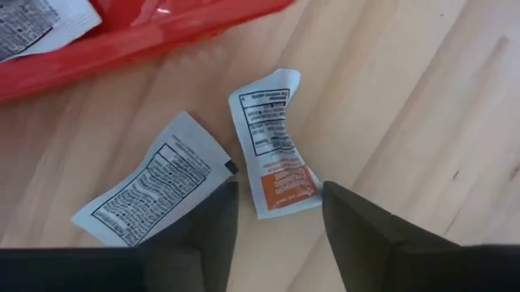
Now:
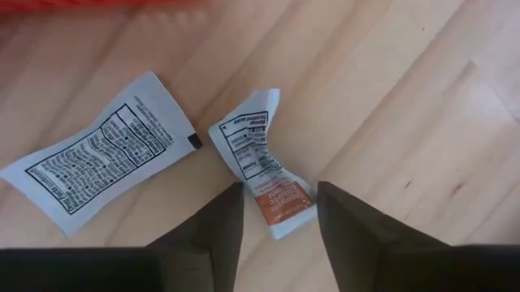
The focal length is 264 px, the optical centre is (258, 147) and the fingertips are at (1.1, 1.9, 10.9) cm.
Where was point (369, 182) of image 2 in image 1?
[410, 179]
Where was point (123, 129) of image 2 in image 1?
[167, 166]
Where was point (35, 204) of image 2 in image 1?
[103, 243]
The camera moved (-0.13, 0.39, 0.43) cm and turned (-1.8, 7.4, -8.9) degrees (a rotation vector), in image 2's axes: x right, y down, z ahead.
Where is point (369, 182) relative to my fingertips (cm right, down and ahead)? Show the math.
Same point in image 1: (410, 179)
Lens distortion: small
Without the rotation = (410, 179) rotated by (1.8, -7.4, 8.9) degrees = (362, 188)
Shift in x = 362 - 369 = -7 px, too small to triangulate
Depth by eye: about 12.1 cm
Right of the camera = (x - centre x) * depth / focal length = (369 - 258) * 12.1 / 264 = 5.1 cm
Down from the camera = (y - centre y) * depth / focal length = (182 - 147) * 12.1 / 264 = 1.6 cm
Offset = (right, down, depth) - fingertips = (5.1, 1.6, 12.1) - (1.1, 1.9, 10.9) = (4.0, -0.3, 1.2) cm
Would the fingertips close on that exact spot? maybe
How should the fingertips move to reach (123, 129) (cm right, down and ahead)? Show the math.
Same point in image 1: (167, 166)
Lens distortion: small
Without the rotation = (167, 166) rotated by (1.8, -7.4, 8.9) degrees = (126, 141)
Shift in y = 141 - 129 = 12 px
Pixels from centre = 141 - 147 = -6 px
Depth = (focal length * move down - pixels from centre * move ahead) / shift = (264 * 0.39 - (-6) * 0.43) / 12 = (102.96 - (-2.58)) / 12 = 105.54 / 12 = 8.8 cm
Right of the camera = (x - centre x) * depth / focal length = (123 - 258) * 8.8 / 264 = -4.5 cm
Down from the camera = (y - centre y) * depth / focal length = (129 - 147) * 8.8 / 264 = -0.6 cm
Offset = (right, down, depth) - fingertips = (-4.5, -0.6, 8.8) - (1.1, 1.9, 10.9) = (-5.6, -2.5, -2.1) cm
Would the fingertips close on that exact spot? no
